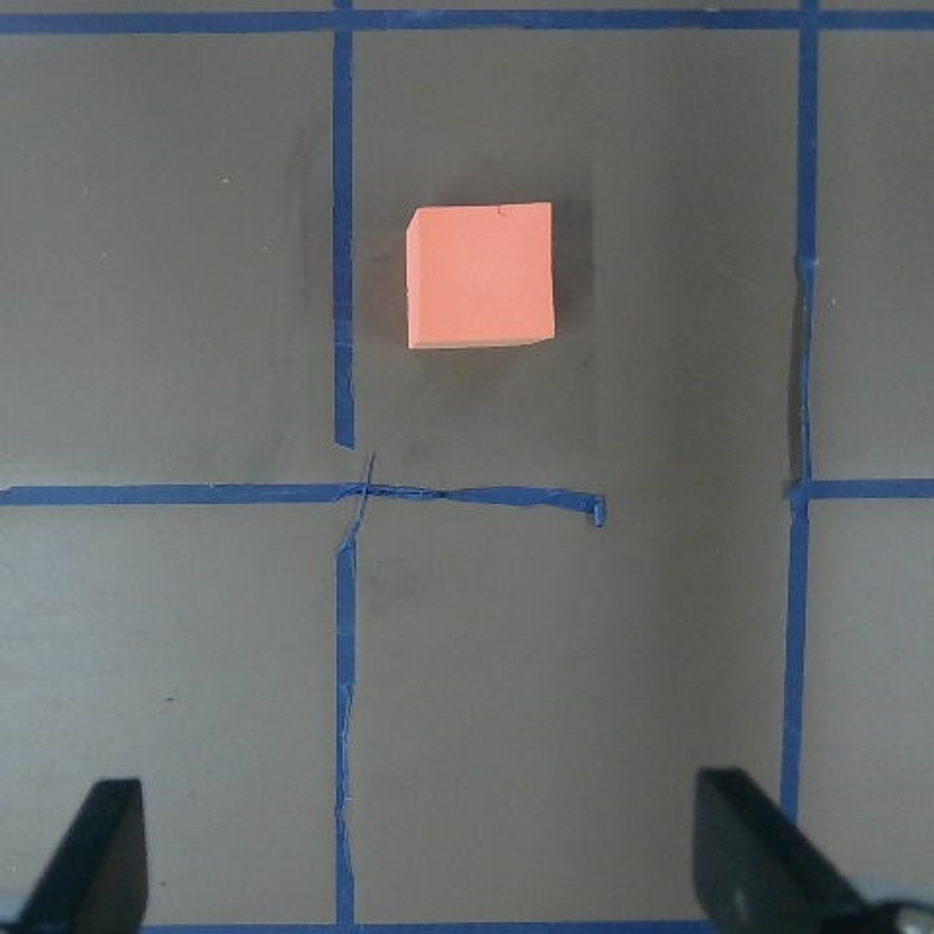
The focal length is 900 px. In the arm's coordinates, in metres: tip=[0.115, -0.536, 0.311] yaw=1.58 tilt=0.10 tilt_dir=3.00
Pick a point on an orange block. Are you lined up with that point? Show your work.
Orange block: pixel (479, 261)
Going straight down, the gripper lands at: (366, 577)
Offset right in the picture ≈ 0.052 m
Offset up in the picture ≈ 0.150 m
Picture right, in the arm's axes = (cos(yaw), sin(yaw)) = (cos(1.58), sin(1.58)) = (-0.009, 1.000)
Picture up, in the arm's axes = (-sin(yaw), cos(yaw)) = (-1.000, -0.009)
Move = offset right * picture right + offset up * picture up = 0.052 * (-0.009, 1.000) + 0.150 * (-1.000, -0.009) = (-0.150, 0.051) m
New position = tip + move = (0.115, -0.536) + (-0.150, 0.051) = (-0.035, -0.485) m
Length of the move = sqrt((-0.150)^2 + 0.051^2) = 0.158 m
Lined up (within 0.02 m)? 0.158 >= 0.02, so no
